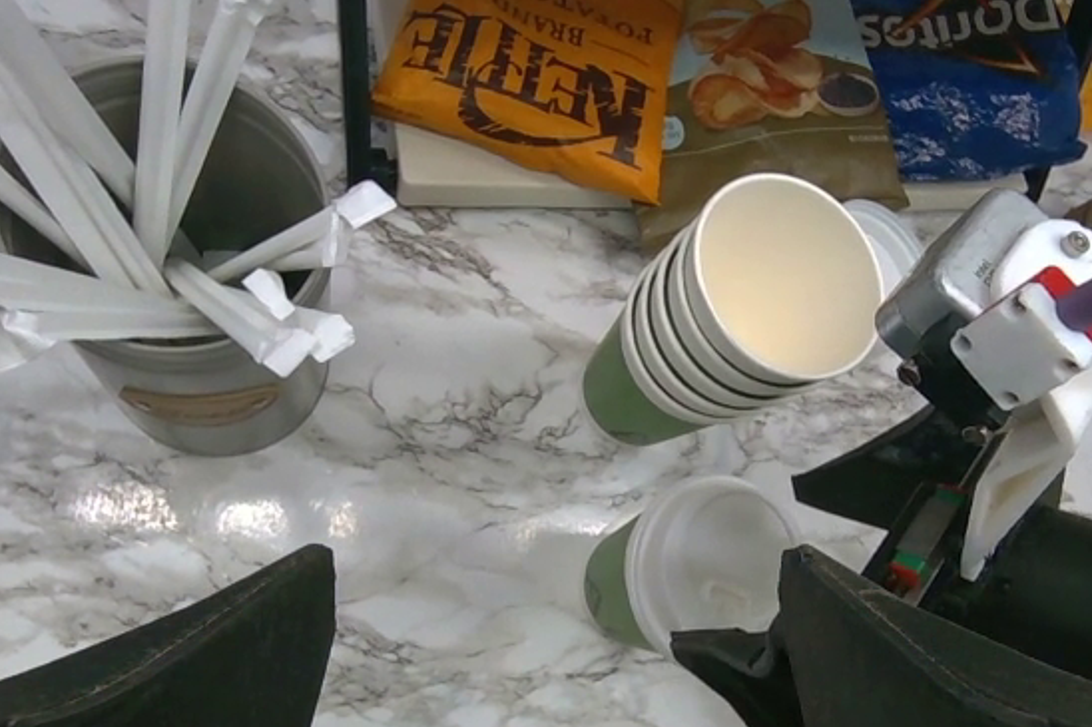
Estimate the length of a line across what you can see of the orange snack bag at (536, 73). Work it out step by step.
True span ≈ 15.6 cm
Endpoints: (388, 54), (665, 91)
Span in pixels = √((665 - 388)² + (91 - 54)²) = 279 px
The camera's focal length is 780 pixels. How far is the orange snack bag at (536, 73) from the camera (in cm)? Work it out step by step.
Distance = focal length · true span / span in pixels = 780 · 15.6 / 279 = 43.6 cm
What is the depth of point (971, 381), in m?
0.16
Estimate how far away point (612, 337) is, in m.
0.39
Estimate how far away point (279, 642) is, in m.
0.12
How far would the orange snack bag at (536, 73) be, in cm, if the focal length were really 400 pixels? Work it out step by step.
Distance = focal length · true span / span in pixels = 400 · 15.6 / 279 = 22.4 cm
